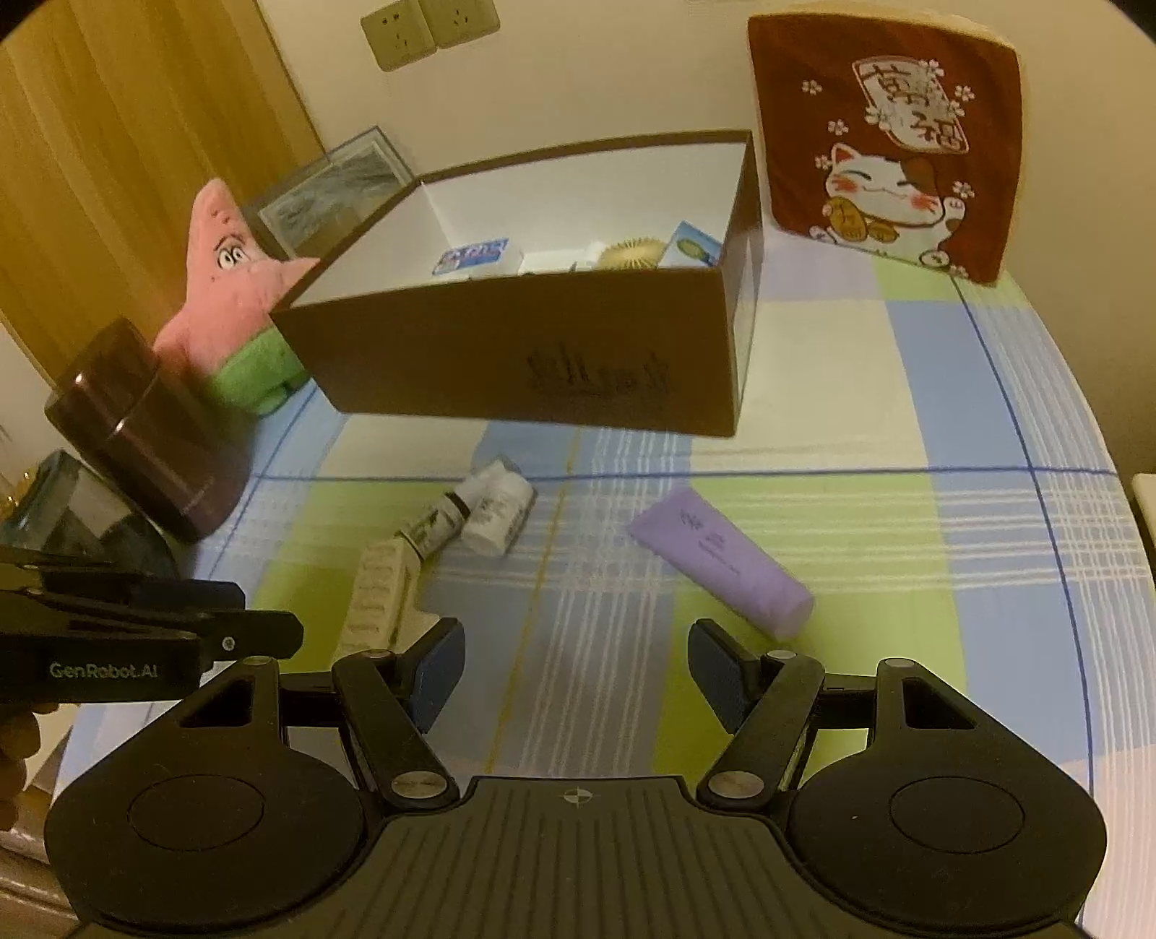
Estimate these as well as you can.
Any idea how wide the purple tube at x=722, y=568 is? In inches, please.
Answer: The purple tube at x=722, y=568 measures 1.3 in across.
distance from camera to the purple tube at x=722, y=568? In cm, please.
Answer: Along the camera's viewing axis, the purple tube at x=722, y=568 is 24.6 cm out.
